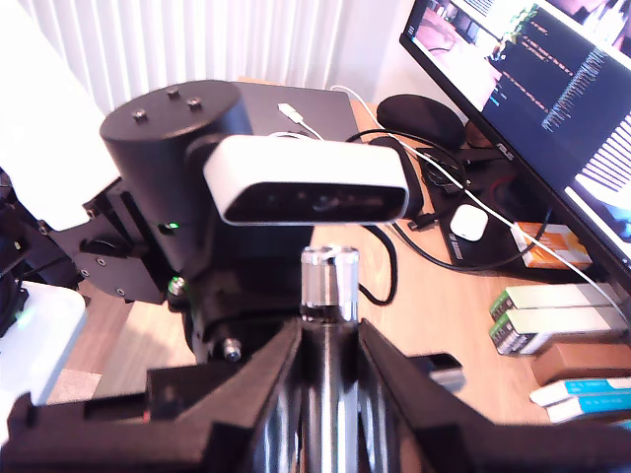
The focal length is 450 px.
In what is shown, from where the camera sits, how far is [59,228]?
0.24m

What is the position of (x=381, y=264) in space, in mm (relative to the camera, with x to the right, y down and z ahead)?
(82, 38, 612)

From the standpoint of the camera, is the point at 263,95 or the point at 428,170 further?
the point at 263,95

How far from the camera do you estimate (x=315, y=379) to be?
113mm

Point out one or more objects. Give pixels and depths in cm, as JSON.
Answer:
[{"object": "metallic laser pointer", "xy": [327, 286], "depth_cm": 11.1}]

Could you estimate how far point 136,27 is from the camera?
954mm

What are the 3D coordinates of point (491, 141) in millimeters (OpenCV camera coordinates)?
(238, -134, 630)

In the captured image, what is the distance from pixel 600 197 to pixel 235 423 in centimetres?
54.0

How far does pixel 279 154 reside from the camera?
0.500 feet

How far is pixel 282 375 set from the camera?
96mm

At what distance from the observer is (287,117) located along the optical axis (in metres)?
0.79

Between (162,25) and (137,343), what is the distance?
2.440 ft

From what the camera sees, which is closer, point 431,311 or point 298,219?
point 298,219

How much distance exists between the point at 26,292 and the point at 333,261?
0.53 m

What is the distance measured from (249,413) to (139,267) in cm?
17.0

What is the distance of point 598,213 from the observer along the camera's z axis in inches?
19.96

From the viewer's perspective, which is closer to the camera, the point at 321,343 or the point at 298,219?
the point at 321,343

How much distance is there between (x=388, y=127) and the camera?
32.54 inches
